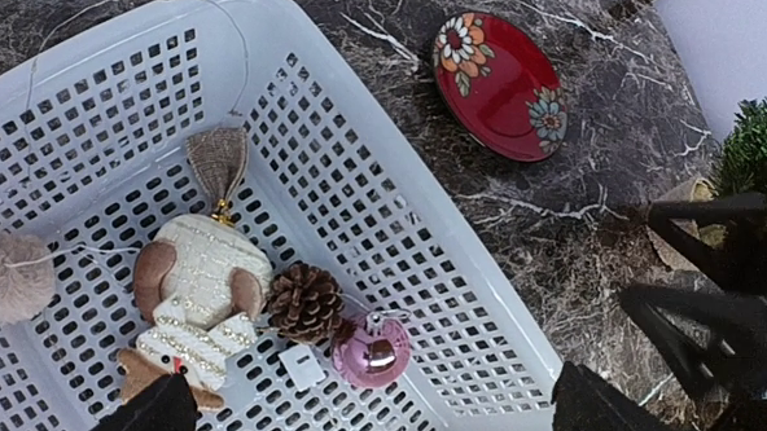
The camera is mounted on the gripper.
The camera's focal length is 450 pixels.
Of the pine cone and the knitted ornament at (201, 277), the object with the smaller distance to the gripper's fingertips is the pine cone.
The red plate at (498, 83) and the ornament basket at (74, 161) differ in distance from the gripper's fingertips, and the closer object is the ornament basket.
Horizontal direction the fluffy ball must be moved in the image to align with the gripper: right.
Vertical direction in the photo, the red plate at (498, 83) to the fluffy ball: down.
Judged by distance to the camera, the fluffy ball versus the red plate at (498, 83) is closer.
